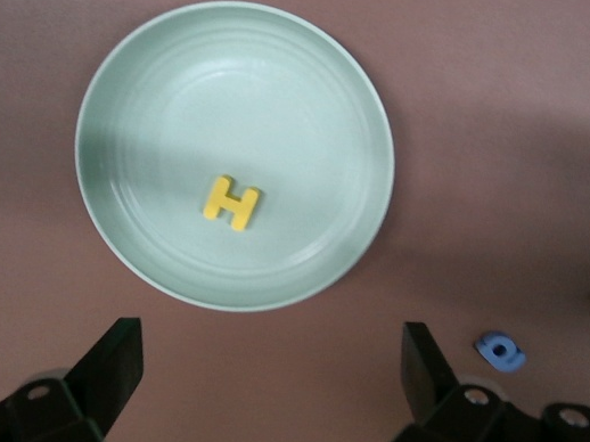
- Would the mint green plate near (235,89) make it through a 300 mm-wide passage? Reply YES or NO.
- YES
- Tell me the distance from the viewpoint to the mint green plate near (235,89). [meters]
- Roughly 0.286 m.
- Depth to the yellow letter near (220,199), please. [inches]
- 11.6 in or so.
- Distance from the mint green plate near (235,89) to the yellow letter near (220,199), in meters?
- 0.074 m
